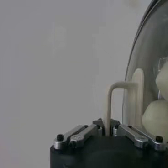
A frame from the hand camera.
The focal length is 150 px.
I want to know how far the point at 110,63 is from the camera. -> 505 millimetres
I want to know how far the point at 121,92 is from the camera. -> 512 millimetres
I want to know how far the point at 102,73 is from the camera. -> 506 millimetres
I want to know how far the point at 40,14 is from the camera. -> 513 millimetres
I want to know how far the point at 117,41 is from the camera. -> 506 millimetres
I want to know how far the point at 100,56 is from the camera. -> 507 millimetres
